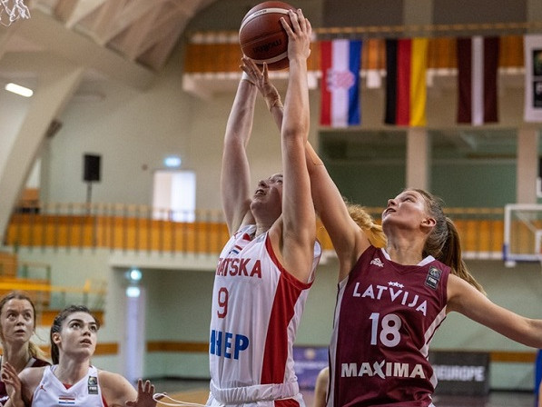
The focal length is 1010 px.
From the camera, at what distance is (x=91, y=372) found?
188 inches

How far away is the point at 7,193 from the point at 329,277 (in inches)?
300

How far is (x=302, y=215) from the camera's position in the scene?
3.65 metres

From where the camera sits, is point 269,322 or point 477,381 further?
point 477,381

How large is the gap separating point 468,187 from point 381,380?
24.4 metres

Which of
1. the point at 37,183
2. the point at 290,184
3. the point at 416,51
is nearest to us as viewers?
the point at 290,184

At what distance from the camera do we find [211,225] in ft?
73.9

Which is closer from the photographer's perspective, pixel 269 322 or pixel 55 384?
pixel 269 322

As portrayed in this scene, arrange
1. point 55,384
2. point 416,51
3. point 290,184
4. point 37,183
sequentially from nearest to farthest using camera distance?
point 290,184, point 55,384, point 416,51, point 37,183

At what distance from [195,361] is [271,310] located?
841 inches

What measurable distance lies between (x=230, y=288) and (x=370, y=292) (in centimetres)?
53

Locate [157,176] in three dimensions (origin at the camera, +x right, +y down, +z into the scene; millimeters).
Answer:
(-2799, -660, 24853)

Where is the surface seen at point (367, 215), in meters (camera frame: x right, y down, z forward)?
(0.39, 0.05, 4.11)

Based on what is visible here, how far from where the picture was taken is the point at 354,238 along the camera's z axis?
3796mm

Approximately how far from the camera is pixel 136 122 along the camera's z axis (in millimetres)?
24852

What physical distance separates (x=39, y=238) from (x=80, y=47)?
4395mm

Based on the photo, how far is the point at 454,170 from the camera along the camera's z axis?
1086 inches

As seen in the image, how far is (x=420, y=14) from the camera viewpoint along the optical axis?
23414 millimetres

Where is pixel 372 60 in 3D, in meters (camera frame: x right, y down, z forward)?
(2.14, -3.01, 21.21)

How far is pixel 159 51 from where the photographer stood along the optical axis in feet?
80.4

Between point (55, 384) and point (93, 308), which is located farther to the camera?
point (93, 308)

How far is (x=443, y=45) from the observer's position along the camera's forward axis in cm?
2116

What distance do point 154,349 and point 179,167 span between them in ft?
14.7
